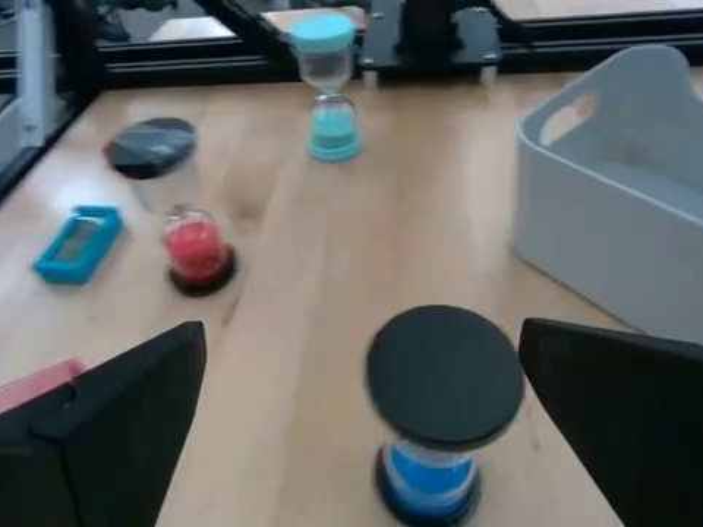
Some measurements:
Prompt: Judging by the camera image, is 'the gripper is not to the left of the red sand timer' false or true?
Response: true

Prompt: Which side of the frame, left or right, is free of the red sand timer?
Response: right

